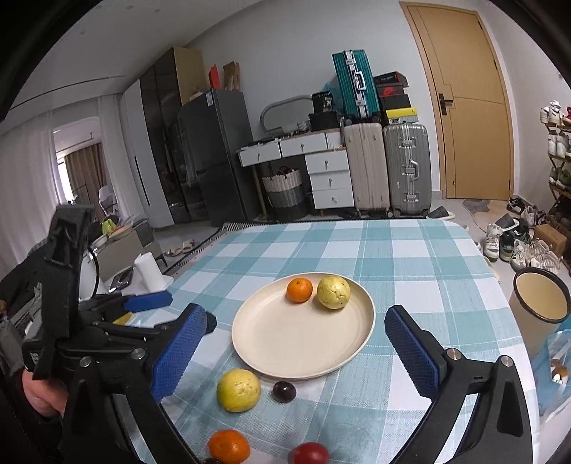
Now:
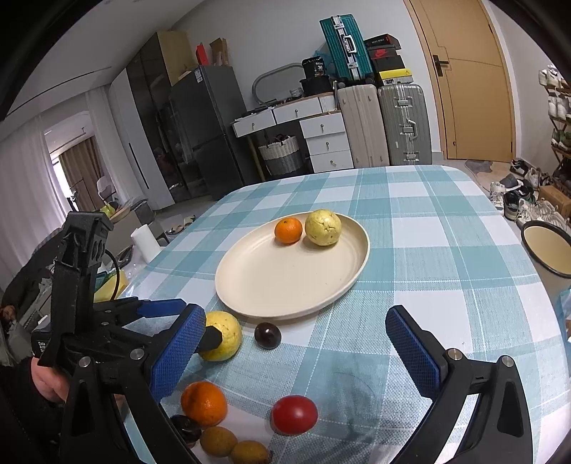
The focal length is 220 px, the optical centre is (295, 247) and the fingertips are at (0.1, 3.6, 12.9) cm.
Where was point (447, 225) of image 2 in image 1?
[444, 290]
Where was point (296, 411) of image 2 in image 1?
[312, 455]
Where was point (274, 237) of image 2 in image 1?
[285, 293]
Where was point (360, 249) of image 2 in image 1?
[366, 317]
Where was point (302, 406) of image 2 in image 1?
[318, 451]
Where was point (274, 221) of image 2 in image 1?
[286, 279]
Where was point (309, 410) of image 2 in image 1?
[323, 454]
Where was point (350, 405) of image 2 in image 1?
[356, 450]
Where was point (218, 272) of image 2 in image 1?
[234, 325]
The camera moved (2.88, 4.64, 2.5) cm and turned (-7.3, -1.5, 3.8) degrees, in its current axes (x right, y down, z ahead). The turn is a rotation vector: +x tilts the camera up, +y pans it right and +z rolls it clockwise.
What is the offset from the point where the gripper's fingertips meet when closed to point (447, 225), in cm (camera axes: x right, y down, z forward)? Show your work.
Same point in image 1: (444, 290)
Lens distortion: too large to triangulate
Depth: about 25.5 cm
Right of the camera: about 21.4 cm
Down from the camera: about -3.0 cm
From the fingertips = (right, down, depth) - fingertips = (21.4, -3.0, 25.5) - (0.1, 3.6, 12.9) = (21.3, -6.6, 12.6) cm
Is that point where the fingertips would close? no
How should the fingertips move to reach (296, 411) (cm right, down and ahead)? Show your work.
Same point in image 1: (312, 455)
Lens distortion: too large to triangulate
Depth: about 11.2 cm
Right of the camera: about 0.0 cm
Down from the camera: about 10.5 cm
From the fingertips = (right, down, depth) - fingertips = (0.0, 10.5, 11.2) - (0.1, 3.6, 12.9) = (-0.1, 6.9, -1.7) cm
Is that point where the fingertips would close? no
